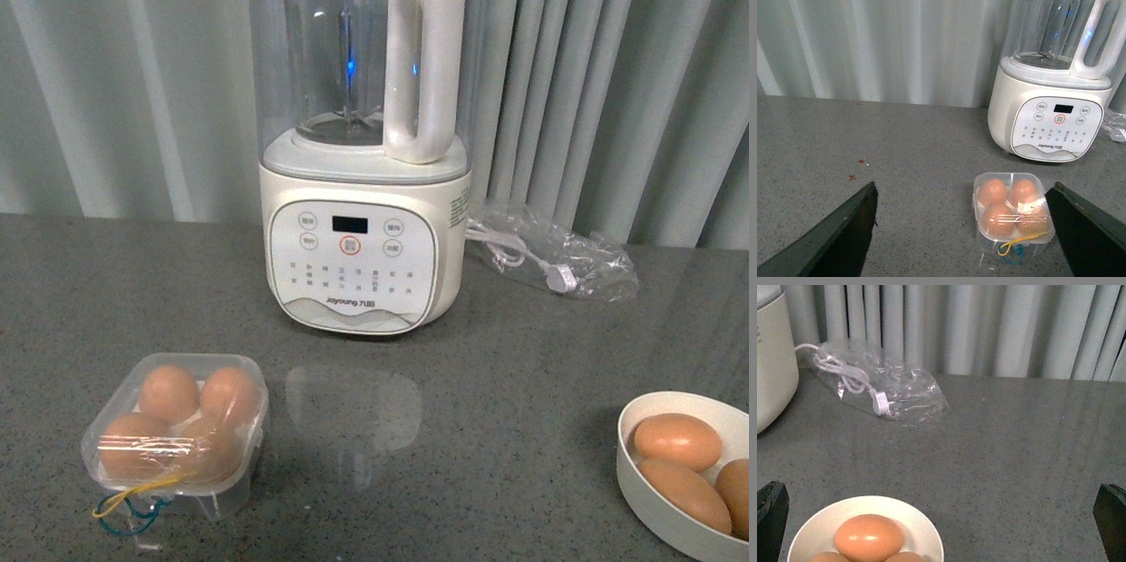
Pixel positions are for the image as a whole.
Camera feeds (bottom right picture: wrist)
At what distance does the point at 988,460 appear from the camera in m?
0.47

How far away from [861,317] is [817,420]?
189mm

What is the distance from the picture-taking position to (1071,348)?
661mm

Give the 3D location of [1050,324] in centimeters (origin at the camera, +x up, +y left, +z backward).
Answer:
(17.0, -18.6, -66.4)

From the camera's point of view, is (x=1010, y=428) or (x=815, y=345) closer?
(x=1010, y=428)

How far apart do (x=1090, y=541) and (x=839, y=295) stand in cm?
46.9

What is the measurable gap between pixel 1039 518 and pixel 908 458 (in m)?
0.16

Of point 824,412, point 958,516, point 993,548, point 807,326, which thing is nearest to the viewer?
point 993,548

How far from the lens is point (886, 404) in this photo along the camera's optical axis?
0.53 metres

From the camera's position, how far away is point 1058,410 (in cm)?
59.0

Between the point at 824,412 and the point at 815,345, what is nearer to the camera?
the point at 824,412

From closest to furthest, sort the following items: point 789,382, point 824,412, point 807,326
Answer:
point 789,382, point 824,412, point 807,326

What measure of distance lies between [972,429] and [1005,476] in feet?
0.33

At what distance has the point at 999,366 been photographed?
688mm

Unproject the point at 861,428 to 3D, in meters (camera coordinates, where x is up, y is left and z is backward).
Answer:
(-0.006, 0.110, -0.509)

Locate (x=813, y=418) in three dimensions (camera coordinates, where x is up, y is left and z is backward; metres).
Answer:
(0.007, 0.181, -0.521)

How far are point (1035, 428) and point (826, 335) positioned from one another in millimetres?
374

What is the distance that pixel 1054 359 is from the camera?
682 mm

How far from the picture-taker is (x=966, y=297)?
602 mm

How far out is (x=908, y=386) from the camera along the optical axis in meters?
0.55

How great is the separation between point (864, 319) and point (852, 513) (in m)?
0.37

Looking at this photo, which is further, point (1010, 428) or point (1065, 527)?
point (1010, 428)

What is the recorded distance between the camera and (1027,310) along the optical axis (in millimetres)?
613
